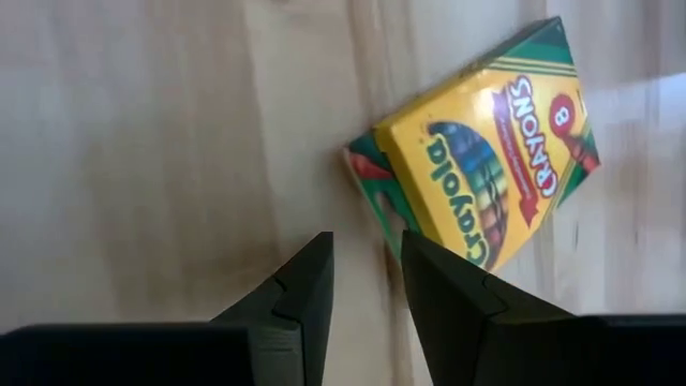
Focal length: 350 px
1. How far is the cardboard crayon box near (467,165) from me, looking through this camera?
122 mm
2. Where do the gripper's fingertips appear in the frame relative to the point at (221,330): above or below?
above
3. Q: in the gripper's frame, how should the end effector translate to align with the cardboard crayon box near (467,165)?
33 mm to the right, then 21 mm up
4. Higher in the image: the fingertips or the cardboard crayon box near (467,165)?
the cardboard crayon box near (467,165)
